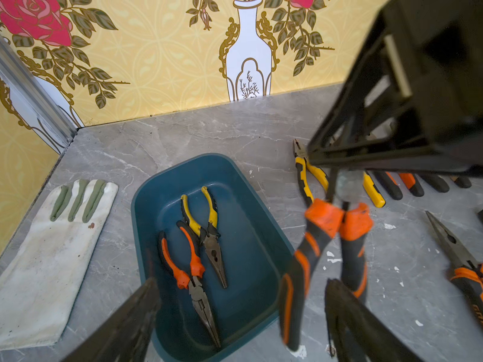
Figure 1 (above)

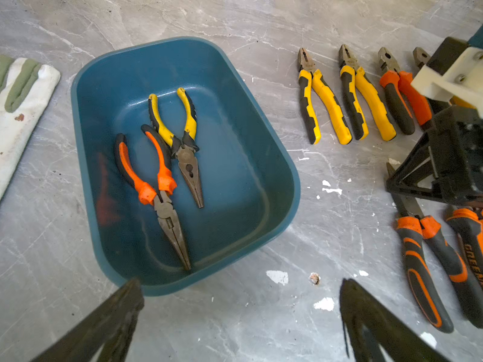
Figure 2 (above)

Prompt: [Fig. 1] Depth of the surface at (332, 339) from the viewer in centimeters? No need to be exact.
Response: 9 centimetres

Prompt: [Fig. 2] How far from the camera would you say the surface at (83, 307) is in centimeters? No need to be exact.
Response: 18 centimetres

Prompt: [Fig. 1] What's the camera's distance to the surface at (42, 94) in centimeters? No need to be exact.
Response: 49 centimetres

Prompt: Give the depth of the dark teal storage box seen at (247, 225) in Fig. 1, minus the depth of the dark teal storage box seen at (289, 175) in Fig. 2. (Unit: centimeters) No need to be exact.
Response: 14 centimetres

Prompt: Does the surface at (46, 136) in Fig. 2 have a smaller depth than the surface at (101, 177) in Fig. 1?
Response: Yes

